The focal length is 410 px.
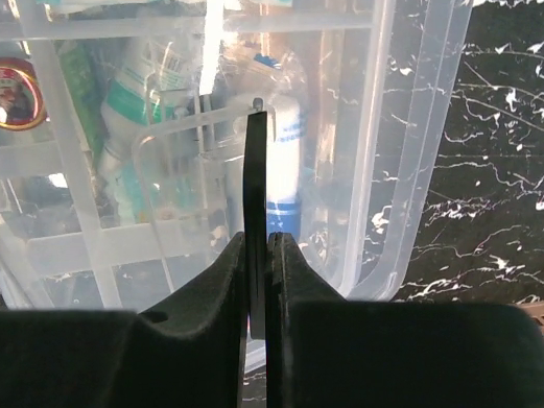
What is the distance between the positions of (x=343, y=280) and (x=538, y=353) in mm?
182

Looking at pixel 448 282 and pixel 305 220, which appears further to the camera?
pixel 448 282

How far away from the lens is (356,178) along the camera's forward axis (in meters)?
0.181

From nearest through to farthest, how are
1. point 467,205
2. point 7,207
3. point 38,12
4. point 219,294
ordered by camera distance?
1. point 219,294
2. point 38,12
3. point 7,207
4. point 467,205

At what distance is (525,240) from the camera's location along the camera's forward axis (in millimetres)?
442

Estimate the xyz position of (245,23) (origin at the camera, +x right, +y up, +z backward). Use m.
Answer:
(-0.009, 0.062, -0.140)

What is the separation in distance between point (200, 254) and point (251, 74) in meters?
0.087

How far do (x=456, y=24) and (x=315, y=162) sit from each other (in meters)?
0.199

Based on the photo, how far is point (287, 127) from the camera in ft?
0.522

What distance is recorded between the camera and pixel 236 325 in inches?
4.09

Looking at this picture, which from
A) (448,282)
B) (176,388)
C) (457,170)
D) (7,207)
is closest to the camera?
(176,388)

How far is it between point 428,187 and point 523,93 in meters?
0.111

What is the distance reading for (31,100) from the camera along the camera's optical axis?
0.458 ft

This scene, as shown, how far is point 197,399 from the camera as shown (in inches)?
2.51

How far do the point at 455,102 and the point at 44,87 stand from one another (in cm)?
29.8

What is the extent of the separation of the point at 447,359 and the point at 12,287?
18.2 centimetres

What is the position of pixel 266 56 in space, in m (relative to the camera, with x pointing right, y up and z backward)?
(-0.002, 0.055, -0.152)

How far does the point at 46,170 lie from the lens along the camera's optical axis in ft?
0.490

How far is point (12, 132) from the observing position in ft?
0.465

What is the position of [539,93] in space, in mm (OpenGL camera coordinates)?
(231, 95, -342)

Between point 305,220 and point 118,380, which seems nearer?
point 118,380

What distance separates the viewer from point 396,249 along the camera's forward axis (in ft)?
1.309
